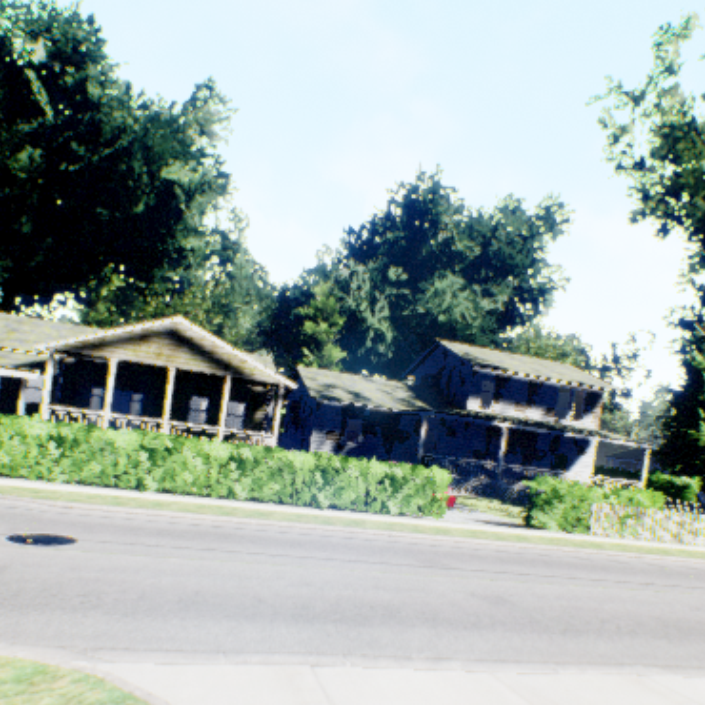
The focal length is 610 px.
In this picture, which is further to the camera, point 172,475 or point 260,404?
point 260,404

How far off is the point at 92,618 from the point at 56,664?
5.12ft

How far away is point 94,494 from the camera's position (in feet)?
51.0

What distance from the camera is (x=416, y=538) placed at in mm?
15939

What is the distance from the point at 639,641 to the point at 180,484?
509 inches

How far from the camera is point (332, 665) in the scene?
240 inches

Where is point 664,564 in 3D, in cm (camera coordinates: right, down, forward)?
(912, 627, 1711)

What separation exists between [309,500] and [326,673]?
13.1m

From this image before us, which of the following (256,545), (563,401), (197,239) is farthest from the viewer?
(197,239)

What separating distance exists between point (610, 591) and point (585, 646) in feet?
15.4

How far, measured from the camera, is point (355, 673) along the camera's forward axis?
5972 mm

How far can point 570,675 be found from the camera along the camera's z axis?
675 centimetres

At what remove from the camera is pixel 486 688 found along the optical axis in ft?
19.7

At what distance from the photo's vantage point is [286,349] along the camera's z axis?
6619cm

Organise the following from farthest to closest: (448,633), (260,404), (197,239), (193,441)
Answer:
(197,239), (260,404), (193,441), (448,633)

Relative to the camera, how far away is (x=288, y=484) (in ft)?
60.9

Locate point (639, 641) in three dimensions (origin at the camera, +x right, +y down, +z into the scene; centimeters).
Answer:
(433, 437, 864)

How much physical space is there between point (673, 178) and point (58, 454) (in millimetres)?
30601

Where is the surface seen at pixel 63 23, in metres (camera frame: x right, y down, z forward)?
(-23.43, -26.00, 54.09)

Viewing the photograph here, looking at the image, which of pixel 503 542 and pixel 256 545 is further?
pixel 503 542

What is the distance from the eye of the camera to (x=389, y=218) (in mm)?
67243

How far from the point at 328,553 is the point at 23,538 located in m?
5.71

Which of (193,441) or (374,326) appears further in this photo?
(374,326)
